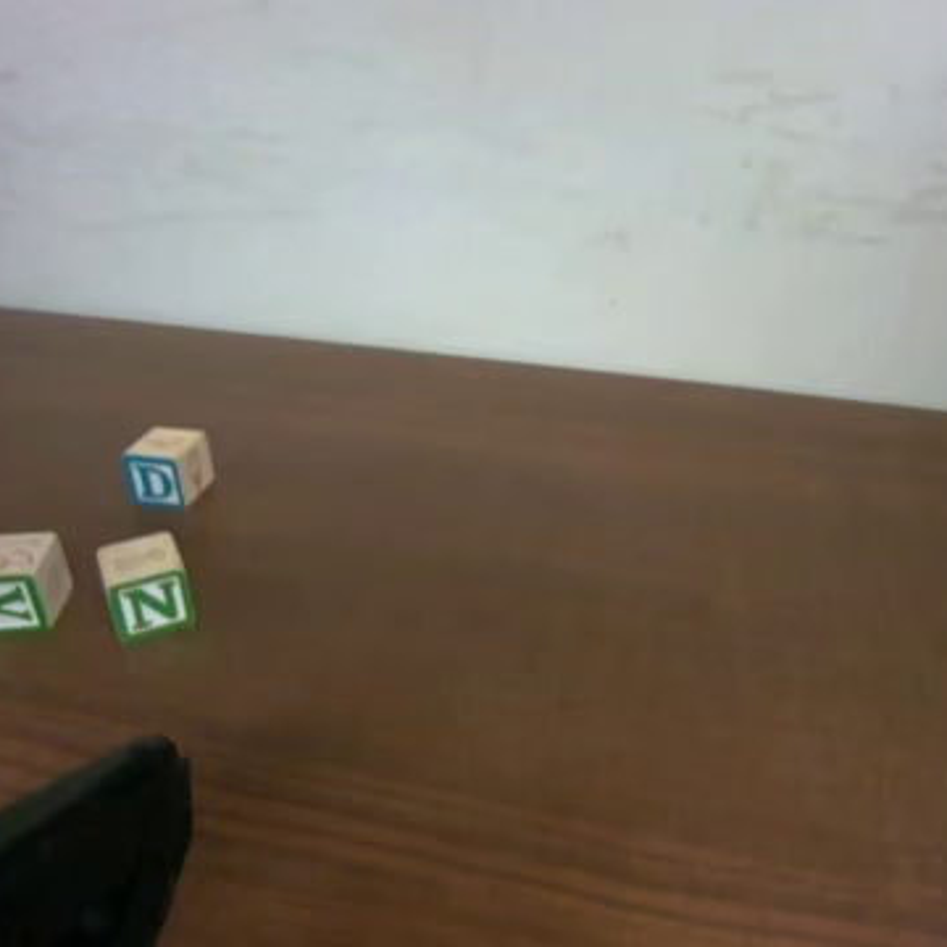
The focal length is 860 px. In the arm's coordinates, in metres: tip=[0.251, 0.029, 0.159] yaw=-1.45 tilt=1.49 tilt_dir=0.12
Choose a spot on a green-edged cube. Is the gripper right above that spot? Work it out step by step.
Green-edged cube: pixel (11, 582)
Spot straight below the gripper: below the image
Error right in the image ≈ -0.234 m
Error up in the image ≈ 0.212 m
Image right, in the arm's axes = (cos(yaw), sin(yaw)) = (cos(-1.45), sin(-1.45)) = (0.121, -0.993)
Image up, in the arm's axes = (-sin(yaw), cos(yaw)) = (0.993, 0.121)
Move = error right · image right + error up · image up = -0.234 · (0.121, -0.993) + 0.212 · (0.993, 0.121) = (0.182, 0.258) m
Target = tip + move = (0.251, 0.029) + (0.182, 0.258) = (0.433, 0.287) m
Length of the move = √(0.182² + 0.258²) = 0.316 m
Lined up (within 0.02 m)? 0.316 ≥ 0.02, so no
